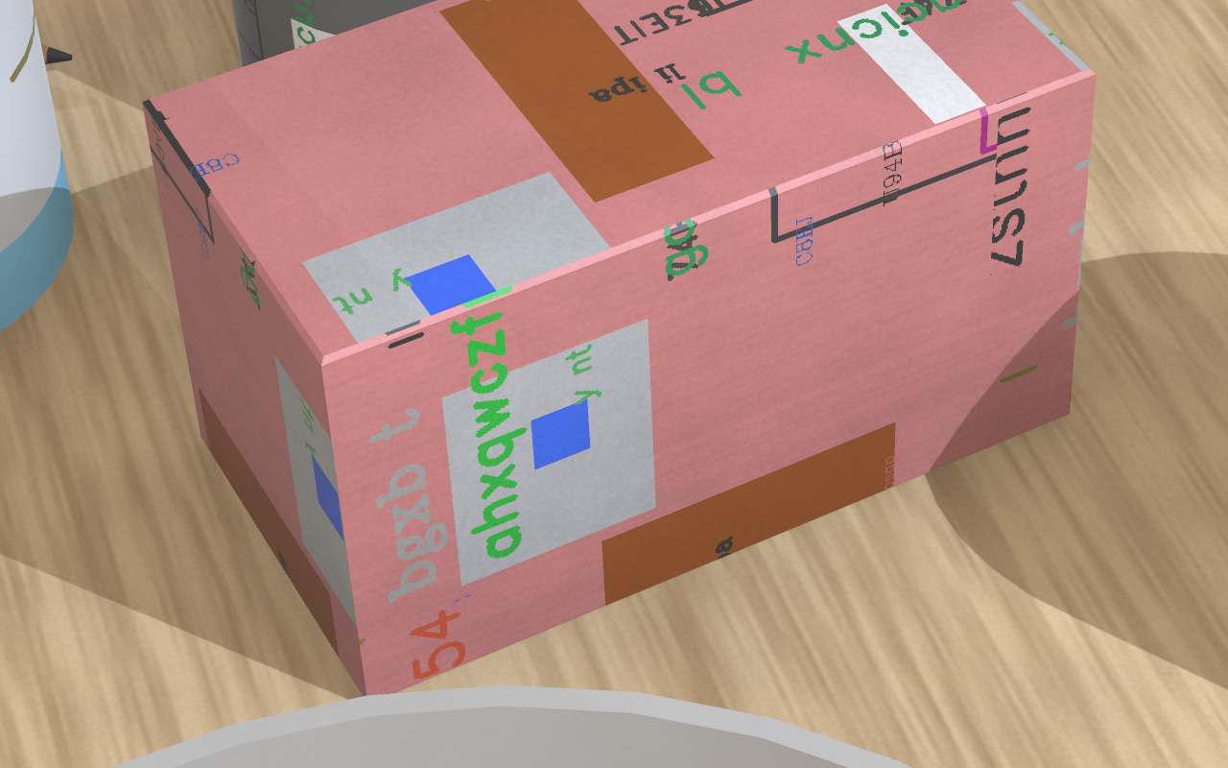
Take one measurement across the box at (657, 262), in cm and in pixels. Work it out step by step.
Physical size ≈ 14.6 cm
Edge pixels: (198, 420), (1093, 113)
Apparent size = sqrt((1093 - 198)^2 + (420 - 113)^2) = 946 px
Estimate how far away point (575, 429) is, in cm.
46.6
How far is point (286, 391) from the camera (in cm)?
45.8
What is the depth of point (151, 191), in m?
0.568
